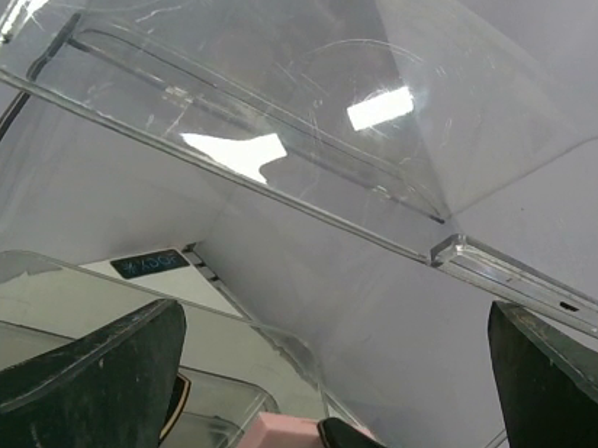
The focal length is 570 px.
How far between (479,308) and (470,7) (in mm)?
337

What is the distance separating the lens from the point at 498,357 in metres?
0.134

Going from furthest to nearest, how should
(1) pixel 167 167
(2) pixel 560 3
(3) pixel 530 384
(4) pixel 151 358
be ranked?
(1) pixel 167 167 → (2) pixel 560 3 → (4) pixel 151 358 → (3) pixel 530 384

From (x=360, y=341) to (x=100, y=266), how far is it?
32.7cm

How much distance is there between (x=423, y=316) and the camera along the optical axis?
0.681 metres

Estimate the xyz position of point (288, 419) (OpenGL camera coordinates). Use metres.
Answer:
(-0.005, -0.092, -0.265)

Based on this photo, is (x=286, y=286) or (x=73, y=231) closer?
(x=73, y=231)

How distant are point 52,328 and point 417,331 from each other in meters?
0.420

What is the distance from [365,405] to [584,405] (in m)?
0.683

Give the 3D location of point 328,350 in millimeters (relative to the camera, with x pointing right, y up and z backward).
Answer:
(40, -168, -751)

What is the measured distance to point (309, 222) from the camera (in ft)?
2.469

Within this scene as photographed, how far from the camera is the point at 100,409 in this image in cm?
10.7

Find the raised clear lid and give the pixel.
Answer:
(336,99)

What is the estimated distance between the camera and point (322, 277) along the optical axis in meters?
0.748

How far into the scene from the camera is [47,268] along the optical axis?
0.412 metres

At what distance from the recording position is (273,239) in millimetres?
783

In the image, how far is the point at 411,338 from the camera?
2.267ft

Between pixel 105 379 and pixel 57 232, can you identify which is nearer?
pixel 105 379
